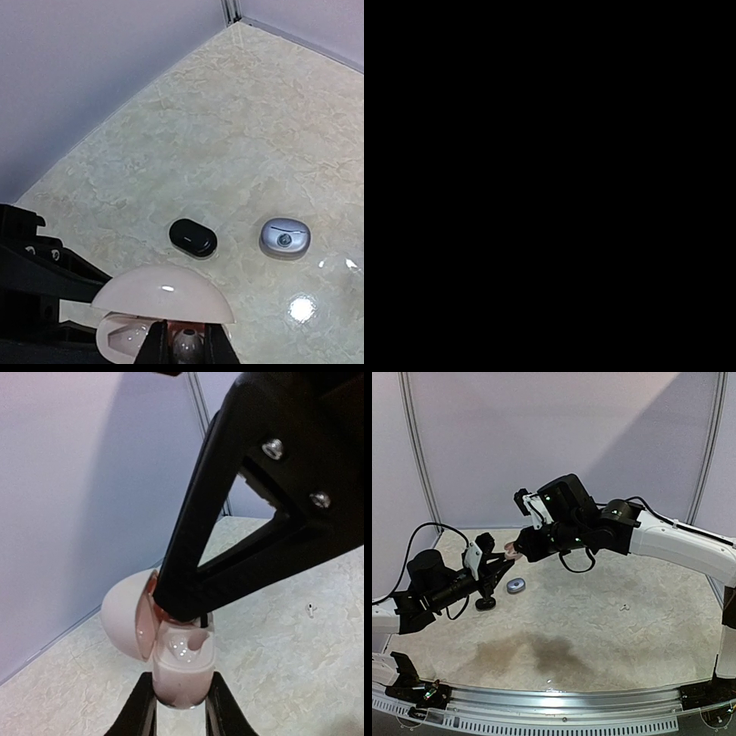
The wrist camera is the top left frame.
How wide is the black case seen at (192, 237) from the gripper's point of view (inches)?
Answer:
Something like 1.6 in.
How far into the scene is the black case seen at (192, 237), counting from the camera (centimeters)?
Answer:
Around 39.1 cm.
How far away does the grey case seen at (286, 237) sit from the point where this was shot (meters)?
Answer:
Its depth is about 0.354 m.
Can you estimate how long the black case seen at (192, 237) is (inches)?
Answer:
Around 2.6 in, longest side.
